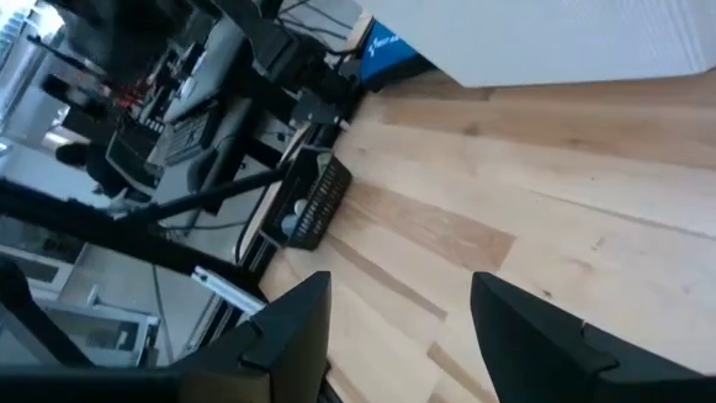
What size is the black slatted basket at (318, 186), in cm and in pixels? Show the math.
Physical size ≈ 14.9 cm
Edge pixels: (282, 247), (331, 154)
Apparent size = √((331 − 282)² + (247 − 154)²) = 105 px
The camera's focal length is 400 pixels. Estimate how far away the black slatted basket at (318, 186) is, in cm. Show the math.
Depth = focal length × physical size / apparent size = 400 × 14.9 / 105 = 56.8 cm
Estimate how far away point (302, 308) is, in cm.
8.2
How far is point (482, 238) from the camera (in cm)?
38.0
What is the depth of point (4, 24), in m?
3.464
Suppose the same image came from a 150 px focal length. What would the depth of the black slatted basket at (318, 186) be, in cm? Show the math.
Depth = focal length × physical size / apparent size = 150 × 14.9 / 105 = 21.3 cm
